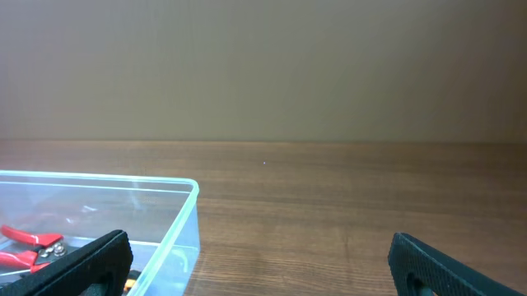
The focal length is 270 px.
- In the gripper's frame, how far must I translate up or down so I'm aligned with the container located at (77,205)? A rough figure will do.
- down by 14 centimeters
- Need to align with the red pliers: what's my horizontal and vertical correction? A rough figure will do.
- left by 27 centimeters, then down by 18 centimeters
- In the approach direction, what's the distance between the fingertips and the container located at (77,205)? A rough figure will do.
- 21 centimeters
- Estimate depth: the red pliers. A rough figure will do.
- 32 centimeters
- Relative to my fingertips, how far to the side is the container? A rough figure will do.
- left by 24 centimeters
